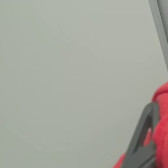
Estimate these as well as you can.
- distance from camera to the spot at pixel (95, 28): 65.2 centimetres
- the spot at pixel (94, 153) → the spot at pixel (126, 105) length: 14.3 centimetres
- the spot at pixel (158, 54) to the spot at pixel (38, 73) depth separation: 11.3 centimetres
